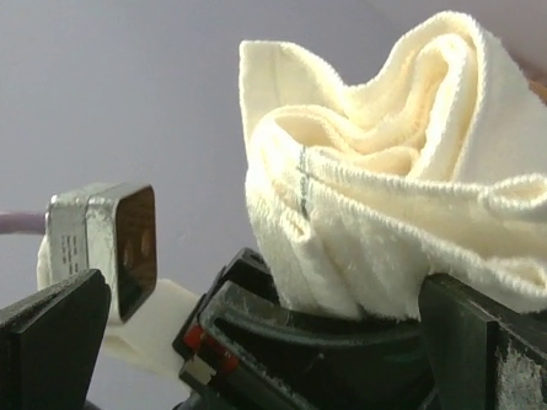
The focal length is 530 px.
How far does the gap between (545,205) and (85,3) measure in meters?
0.66

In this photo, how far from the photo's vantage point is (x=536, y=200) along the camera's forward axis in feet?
0.37

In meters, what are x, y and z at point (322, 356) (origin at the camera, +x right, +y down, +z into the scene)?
(0.016, 0.050, 0.175)

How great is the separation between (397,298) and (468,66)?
0.07 m

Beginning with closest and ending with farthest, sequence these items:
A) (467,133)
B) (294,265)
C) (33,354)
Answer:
(33,354) → (467,133) → (294,265)

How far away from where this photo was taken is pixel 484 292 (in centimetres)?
12.8

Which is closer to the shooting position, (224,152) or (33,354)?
(33,354)

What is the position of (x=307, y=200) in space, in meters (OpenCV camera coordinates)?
(0.009, -0.001, 0.145)

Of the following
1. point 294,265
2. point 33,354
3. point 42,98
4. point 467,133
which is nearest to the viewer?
point 33,354

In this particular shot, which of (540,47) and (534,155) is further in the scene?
(540,47)

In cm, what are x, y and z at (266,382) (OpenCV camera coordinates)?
(-0.2, 5.7, 17.0)

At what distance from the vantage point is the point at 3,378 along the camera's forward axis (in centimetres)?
9.5

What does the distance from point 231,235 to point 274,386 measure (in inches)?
19.69

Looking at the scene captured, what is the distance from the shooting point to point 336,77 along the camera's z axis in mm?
178

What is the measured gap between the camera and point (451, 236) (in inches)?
5.00

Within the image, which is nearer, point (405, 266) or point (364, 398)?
point (405, 266)

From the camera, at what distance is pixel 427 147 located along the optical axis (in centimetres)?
13.6

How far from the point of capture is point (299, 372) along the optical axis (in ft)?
0.57

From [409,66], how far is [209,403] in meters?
0.12

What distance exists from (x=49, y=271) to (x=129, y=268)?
0.081ft

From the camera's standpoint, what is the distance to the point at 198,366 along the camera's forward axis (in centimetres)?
17.0

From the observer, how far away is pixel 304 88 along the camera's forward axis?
0.610 ft

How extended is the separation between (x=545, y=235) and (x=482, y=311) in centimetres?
2.7
